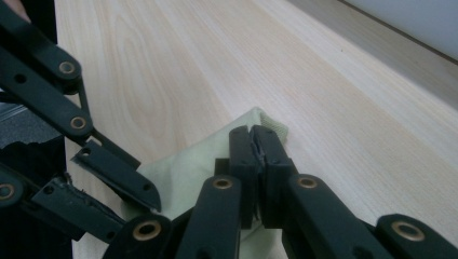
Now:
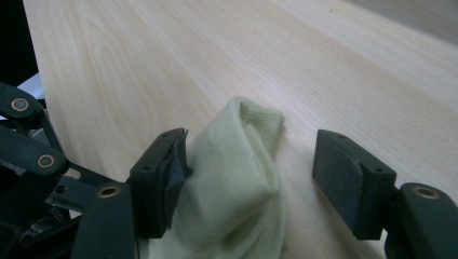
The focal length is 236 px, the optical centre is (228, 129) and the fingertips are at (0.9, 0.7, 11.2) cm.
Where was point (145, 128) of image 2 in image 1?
[157, 120]
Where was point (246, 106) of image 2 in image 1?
[263, 117]
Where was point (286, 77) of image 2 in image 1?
[295, 98]
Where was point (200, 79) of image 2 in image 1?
[216, 85]
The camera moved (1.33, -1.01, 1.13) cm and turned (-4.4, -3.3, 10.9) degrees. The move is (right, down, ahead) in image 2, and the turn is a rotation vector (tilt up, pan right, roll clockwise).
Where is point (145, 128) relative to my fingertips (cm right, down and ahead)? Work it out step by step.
Same point in image 1: (157, 120)
Lens distortion: small
Corrected for the turn = (157, 120) rotated by (4.4, 3.3, -10.9) degrees = (169, 114)
Parallax in x = 169 − 145 = 24 px
Pixels from centre = 169 − 228 = -59 px
Depth = (focal length × move right − pixels from centre × move ahead) ÷ parallax = (236 × 1.33 − (-59) × 1.13) ÷ 24 = (313.88 − (-66.67)) ÷ 24 = 380.55 ÷ 24 = 15.9 cm
Right of the camera = (x − centre x) × depth ÷ focal length = (145 − 228) × 15.9 ÷ 236 = -5.6 cm
Down from the camera = (y − centre y) × depth ÷ focal length = (128 − 129) × 15.9 ÷ 236 = -0.1 cm
Offset = (right, down, depth) − fingertips = (-5.6, -0.1, 15.9) − (0.9, 0.7, 11.2) = (-6.5, -0.8, 4.7) cm
Would closing now pinch that exact spot? no
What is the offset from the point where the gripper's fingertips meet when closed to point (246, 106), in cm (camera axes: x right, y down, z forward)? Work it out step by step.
Same point in image 1: (263, 117)
Lens distortion: small
Corrected for the turn = (263, 117) rotated by (4.4, 3.3, -10.9) degrees = (273, 91)
Parallax in x = 273 − 246 = 27 px
Pixels from centre = 273 − 228 = 45 px
Depth = (focal length × move right − pixels from centre × move ahead) ÷ parallax = (236 × 1.33 − 45 × 1.13) ÷ 27 = (313.88 − 50.85) ÷ 27 = 263.03 ÷ 27 = 9.7 cm
Right of the camera = (x − centre x) × depth ÷ focal length = (246 − 228) × 9.7 ÷ 236 = 0.7 cm
Down from the camera = (y − centre y) × depth ÷ focal length = (106 − 129) × 9.7 ÷ 236 = -0.9 cm
Offset = (right, down, depth) − fingertips = (0.7, -0.9, 9.7) − (0.9, 0.7, 11.2) = (-0.2, -1.6, -1.5) cm
Would closing now pinch that exact spot? no
